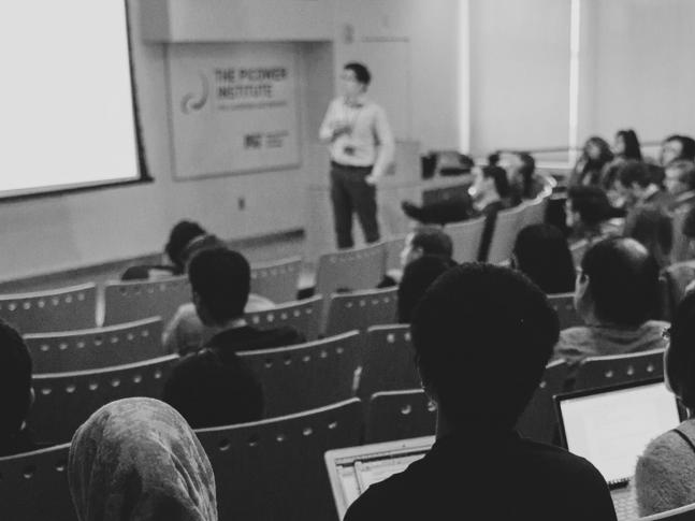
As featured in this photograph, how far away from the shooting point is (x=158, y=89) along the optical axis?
9054 mm

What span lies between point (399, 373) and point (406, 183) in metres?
5.76

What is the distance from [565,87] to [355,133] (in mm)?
4961

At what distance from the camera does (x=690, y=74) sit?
1238cm

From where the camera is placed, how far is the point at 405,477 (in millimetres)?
1384

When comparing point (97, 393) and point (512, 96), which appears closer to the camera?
point (97, 393)

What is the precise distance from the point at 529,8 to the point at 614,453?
10.8m

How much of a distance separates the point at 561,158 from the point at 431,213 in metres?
6.17

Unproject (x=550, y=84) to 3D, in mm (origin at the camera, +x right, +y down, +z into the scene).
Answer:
(2291, -1988, 12848)

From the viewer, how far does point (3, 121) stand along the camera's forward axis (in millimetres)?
7995

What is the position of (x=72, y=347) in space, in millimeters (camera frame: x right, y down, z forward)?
(-859, 273, 3676)

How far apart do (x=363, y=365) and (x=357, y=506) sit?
2.09 metres

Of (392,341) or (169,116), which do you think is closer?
(392,341)

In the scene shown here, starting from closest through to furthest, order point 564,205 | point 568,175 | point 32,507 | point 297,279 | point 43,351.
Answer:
point 32,507
point 43,351
point 297,279
point 564,205
point 568,175

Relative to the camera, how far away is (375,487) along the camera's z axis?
54.9 inches

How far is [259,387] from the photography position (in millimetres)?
2641

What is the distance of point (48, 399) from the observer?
3034mm

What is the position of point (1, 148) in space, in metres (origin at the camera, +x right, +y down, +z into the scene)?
(-2.34, -0.76, 8.01)

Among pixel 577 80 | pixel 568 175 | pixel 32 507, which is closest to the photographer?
pixel 32 507

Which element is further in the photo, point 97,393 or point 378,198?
point 378,198

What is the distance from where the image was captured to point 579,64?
12.8 m

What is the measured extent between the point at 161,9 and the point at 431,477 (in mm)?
7763

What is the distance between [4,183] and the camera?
809cm
